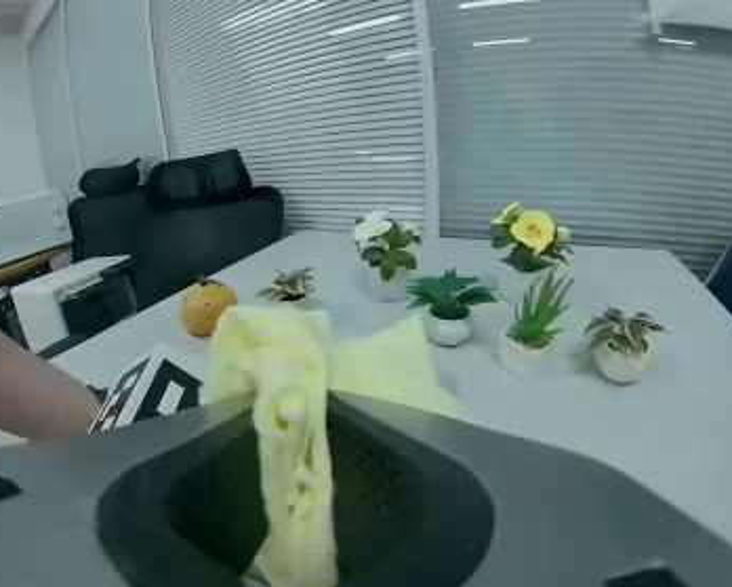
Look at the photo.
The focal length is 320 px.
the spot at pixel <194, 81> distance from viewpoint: 89.9 centimeters
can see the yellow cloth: Yes
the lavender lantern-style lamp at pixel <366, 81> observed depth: Lavender lantern-style lamp not found
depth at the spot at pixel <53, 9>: 95.2 centimeters
